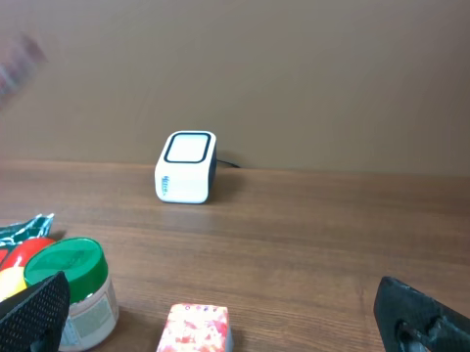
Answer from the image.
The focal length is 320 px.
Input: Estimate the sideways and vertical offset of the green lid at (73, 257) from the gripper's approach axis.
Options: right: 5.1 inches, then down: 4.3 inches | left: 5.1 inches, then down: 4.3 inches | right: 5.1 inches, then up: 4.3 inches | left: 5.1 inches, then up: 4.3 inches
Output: left: 5.1 inches, then down: 4.3 inches
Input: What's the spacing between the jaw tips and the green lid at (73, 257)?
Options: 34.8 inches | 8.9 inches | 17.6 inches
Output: 8.9 inches
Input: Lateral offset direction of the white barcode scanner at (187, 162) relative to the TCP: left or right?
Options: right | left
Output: left
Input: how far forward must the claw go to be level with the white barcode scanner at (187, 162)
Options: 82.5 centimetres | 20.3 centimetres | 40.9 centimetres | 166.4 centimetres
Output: 40.9 centimetres
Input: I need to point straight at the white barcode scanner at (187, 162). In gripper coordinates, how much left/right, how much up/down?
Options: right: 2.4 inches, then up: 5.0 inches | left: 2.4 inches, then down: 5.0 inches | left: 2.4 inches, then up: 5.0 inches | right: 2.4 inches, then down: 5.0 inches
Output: left: 2.4 inches, then down: 5.0 inches
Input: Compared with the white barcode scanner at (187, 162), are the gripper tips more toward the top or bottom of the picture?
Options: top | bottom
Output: bottom
